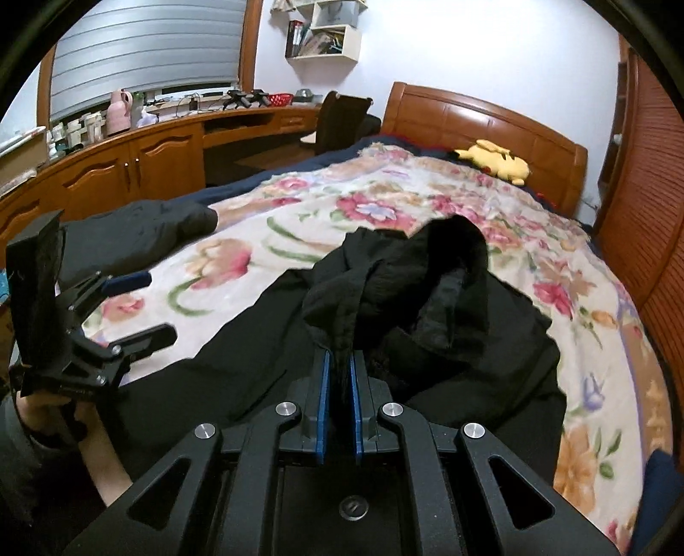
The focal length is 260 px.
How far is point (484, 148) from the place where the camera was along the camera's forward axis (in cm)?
130.3

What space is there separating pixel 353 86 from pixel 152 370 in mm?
2238

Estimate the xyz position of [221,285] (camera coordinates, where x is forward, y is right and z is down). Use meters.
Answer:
(0.423, -0.202, -0.011)

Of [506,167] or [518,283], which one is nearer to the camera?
[518,283]

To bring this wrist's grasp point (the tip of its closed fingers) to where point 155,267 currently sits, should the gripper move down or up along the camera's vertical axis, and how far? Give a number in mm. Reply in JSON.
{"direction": "up", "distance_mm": 83}

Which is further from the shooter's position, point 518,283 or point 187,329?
point 518,283

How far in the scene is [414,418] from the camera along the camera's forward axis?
69mm

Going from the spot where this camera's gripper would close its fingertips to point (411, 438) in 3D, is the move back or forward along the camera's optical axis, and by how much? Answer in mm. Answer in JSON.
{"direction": "back", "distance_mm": 68}

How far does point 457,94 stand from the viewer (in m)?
1.317

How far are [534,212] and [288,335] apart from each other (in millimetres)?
1477

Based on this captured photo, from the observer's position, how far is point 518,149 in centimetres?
125.4

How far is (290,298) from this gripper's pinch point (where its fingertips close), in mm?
244

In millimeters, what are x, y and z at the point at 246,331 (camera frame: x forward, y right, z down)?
(302, -111, 47)

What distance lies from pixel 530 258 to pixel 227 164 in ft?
5.123

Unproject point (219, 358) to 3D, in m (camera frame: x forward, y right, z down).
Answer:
(0.267, -0.134, 0.073)

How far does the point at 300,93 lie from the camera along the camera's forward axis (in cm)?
180.4

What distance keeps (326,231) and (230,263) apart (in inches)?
9.45

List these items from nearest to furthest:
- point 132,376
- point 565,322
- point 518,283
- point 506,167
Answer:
point 132,376, point 565,322, point 518,283, point 506,167

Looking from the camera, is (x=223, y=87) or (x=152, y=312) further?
(x=223, y=87)

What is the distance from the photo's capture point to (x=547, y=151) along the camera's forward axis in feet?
3.785

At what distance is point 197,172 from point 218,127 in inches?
11.46

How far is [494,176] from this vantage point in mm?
1301

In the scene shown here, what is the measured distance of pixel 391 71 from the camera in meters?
1.445

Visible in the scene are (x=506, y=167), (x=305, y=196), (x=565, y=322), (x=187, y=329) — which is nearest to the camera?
(x=187, y=329)

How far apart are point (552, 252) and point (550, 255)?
5.2 cm

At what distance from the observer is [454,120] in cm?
139.1

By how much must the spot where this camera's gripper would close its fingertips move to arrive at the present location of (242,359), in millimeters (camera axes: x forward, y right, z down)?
(144, -109, 38)
